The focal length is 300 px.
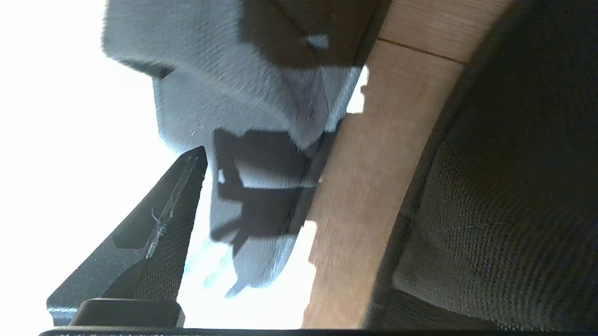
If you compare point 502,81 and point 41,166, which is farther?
point 41,166

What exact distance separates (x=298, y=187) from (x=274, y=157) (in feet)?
0.057

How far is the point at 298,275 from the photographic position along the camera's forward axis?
16.0 cm

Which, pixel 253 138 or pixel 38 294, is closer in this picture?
pixel 253 138

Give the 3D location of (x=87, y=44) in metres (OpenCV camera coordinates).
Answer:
(-0.098, -0.057, 0.137)

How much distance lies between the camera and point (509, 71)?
9.5 cm

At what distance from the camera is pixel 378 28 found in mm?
112

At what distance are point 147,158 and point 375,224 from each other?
11.8 cm

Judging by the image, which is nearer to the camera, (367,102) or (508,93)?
(508,93)

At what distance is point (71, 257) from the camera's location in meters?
0.193

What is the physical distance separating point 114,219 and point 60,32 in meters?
0.098

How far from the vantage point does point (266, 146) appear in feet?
0.388

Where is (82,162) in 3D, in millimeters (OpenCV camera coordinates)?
(-118, -3, 162)

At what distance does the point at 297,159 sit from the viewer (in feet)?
0.393

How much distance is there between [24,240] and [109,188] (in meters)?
0.090

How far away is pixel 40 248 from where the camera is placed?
19.5cm

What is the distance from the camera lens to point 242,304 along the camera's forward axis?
0.156 meters

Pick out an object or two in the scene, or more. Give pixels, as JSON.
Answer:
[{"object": "grey slipper fabric", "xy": [243, 94]}]
